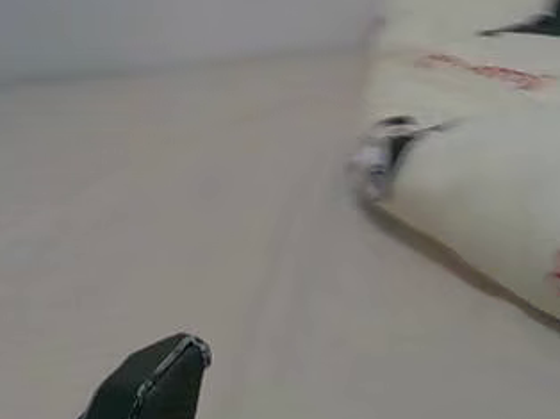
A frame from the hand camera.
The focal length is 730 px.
quick check: the point at (168, 369) or the point at (330, 391) closer to cam? the point at (168, 369)
quick check: the point at (386, 156) or the point at (163, 152) closer to cam? the point at (386, 156)
quick check: the point at (377, 410) or the point at (238, 318) closer to cam? the point at (377, 410)
How long would a straight line from the point at (168, 369) to the point at (352, 230) be? roughly 51.5 cm
Please report the distance between the lens and the point at (352, 230). roughly 60.8 cm
For the log: distance between the point at (377, 410) and the point at (238, 318)? roughly 14.6 cm
